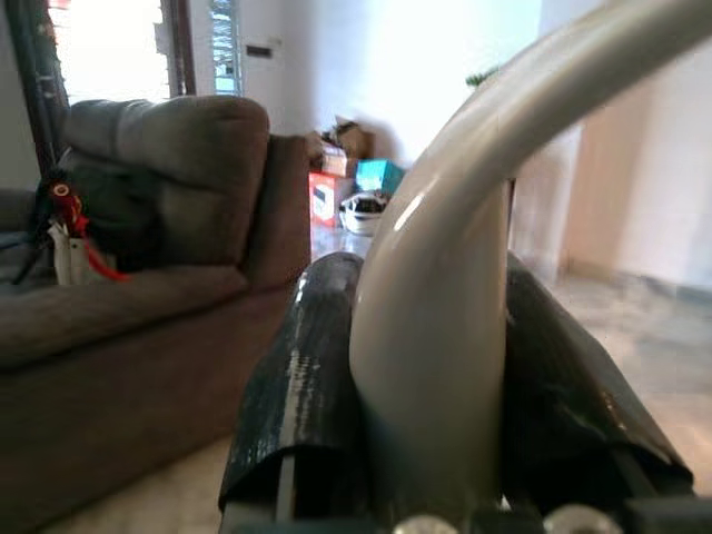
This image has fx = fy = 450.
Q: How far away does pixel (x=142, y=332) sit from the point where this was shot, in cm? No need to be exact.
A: approximately 88 cm
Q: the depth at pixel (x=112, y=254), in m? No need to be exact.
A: approximately 0.94 m
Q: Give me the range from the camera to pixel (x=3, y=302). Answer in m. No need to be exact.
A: approximately 0.84 m
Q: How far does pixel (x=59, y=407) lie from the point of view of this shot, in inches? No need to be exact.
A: approximately 33 in
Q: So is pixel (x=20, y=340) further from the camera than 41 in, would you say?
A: no
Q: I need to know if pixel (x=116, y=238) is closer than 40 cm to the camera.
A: no
